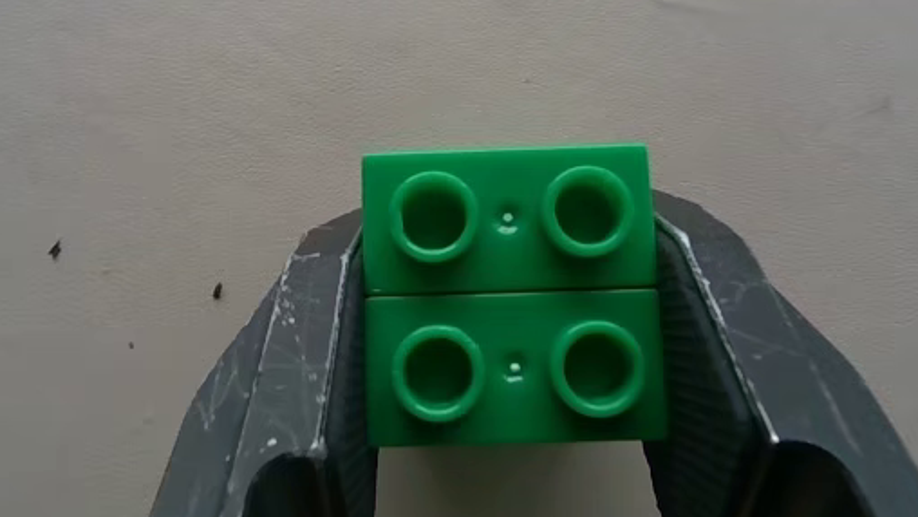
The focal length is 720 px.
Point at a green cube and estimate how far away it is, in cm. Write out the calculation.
Location: (562, 364)
Endpoints: (513, 293), (517, 441)
Apparent size = sqrt((517 - 513)^2 + (441 - 293)^2) = 148 px
Real size ≈ 1.6 cm
Distance = focal length * real size / apparent size = 720 * 1.6 / 148 = 7.8 cm
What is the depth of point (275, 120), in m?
0.122
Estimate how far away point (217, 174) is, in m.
0.121
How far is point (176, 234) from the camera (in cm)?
11.9
